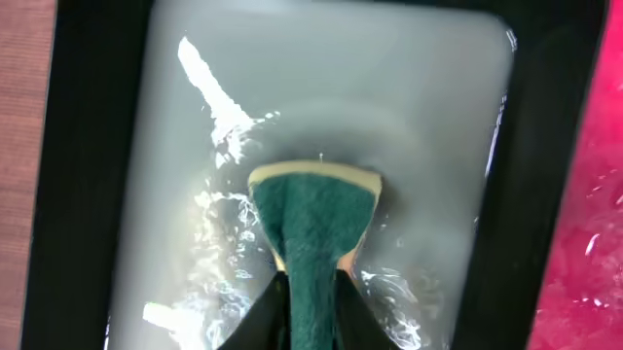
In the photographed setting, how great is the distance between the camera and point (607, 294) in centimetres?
12.8

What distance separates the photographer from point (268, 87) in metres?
0.150

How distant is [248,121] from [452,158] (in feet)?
0.309

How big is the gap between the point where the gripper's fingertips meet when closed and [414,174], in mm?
72

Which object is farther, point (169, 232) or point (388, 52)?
point (169, 232)

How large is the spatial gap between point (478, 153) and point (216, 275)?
0.444 ft

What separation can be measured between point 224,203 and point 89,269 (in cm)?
7.3

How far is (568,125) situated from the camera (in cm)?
9.7

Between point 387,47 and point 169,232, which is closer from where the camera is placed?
point 387,47

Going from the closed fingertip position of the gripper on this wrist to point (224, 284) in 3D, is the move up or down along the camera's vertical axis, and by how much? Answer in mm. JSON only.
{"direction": "down", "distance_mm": 21}

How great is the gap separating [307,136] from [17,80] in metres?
0.175

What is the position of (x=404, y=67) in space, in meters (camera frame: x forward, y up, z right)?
(0.138, 0.047, 0.041)

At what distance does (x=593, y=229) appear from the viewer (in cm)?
12.8

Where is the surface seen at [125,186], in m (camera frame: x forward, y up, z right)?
(0.162, -0.006, -0.096)

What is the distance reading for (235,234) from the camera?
0.511ft

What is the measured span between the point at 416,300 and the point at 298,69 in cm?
11.8

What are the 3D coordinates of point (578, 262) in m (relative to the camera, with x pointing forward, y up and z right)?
(0.129, -0.036, 0.110)

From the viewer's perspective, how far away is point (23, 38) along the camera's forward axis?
7.06 inches

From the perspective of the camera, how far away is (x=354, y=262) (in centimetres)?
14.5

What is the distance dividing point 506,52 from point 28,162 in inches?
9.94

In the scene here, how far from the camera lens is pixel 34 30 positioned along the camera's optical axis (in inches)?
7.01

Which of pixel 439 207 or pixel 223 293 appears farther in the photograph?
pixel 223 293

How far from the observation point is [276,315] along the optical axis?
2.72 inches

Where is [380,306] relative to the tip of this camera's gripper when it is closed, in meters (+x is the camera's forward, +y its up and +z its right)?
(0.049, -0.027, 0.032)

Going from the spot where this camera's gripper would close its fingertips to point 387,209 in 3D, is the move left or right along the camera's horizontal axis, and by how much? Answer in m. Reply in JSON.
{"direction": "right", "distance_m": 0.035}
